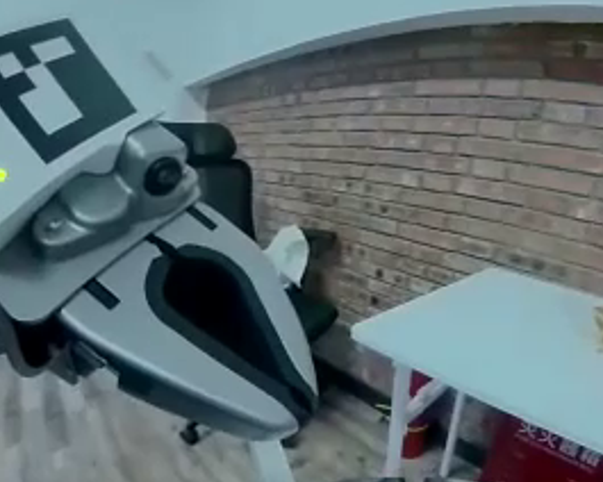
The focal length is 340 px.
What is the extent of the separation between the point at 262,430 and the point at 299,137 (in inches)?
58.72

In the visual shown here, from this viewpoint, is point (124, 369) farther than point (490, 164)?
No

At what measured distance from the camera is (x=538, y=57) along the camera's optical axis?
73.9 centimetres

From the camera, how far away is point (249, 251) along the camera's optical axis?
186 millimetres

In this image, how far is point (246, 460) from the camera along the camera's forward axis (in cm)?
112.2

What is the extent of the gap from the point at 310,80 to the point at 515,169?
93.3 cm

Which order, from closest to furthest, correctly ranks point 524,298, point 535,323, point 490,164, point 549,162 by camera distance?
point 535,323 < point 524,298 < point 549,162 < point 490,164

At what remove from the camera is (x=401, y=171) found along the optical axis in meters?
1.119

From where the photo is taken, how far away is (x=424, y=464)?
996 mm

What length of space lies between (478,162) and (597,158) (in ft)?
1.065

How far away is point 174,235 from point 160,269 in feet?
0.070

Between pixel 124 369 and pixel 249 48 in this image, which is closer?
pixel 124 369

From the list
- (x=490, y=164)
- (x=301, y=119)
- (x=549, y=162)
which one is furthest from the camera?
(x=301, y=119)

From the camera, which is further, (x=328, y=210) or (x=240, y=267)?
(x=328, y=210)

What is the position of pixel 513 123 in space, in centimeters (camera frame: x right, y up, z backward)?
(53.7, 34.0, -81.1)

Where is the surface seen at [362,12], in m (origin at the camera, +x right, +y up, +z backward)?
(0.149, 0.717, -1.021)

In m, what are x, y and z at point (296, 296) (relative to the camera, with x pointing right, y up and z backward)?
(-0.023, -0.222, -1.417)

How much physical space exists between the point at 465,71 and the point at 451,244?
1.701 ft

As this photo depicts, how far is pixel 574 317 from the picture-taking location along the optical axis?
53.4 cm

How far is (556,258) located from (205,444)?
136.8 centimetres

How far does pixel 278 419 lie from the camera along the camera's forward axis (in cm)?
12.7

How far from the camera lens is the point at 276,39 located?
4.487 ft

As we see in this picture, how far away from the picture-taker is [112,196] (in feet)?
0.462
